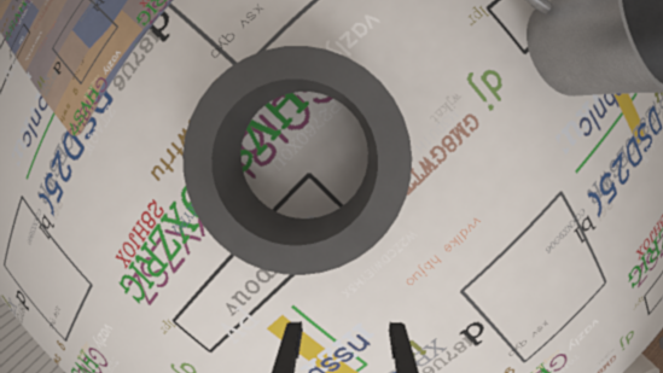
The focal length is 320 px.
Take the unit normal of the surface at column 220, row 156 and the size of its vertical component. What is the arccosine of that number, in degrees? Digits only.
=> 90
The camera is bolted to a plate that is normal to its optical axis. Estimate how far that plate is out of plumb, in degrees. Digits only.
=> 80
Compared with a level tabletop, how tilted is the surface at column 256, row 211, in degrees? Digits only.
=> 90
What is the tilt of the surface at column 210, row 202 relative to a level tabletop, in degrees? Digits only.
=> 0
